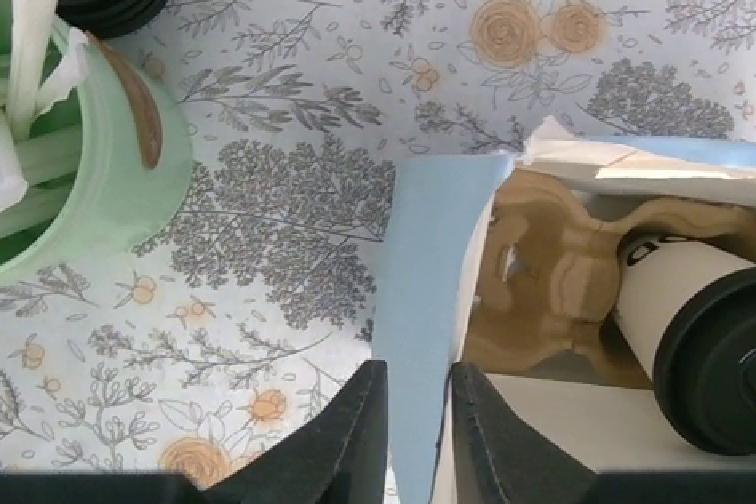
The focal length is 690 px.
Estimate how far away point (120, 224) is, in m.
0.293
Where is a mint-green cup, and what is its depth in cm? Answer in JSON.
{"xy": [127, 199], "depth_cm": 27.4}
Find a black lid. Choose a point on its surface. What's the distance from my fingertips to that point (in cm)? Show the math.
Where the fingertips would meet: pixel (423, 366), depth ≈ 14.9 cm
Black lid: pixel (752, 368), depth ≈ 27.9 cm
Ahead = object depth − fingertip depth = 27.9 − 14.9 = 13.0 cm
Right of the fingertips ≈ 13.2 cm
Down from the fingertips ≈ 1.8 cm
Straight-line distance = √(ahead² + right² + down²) = √(13.0² + 13.2² + 1.8²) = 18.6 cm
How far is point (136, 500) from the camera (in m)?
0.034
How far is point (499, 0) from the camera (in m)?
0.383
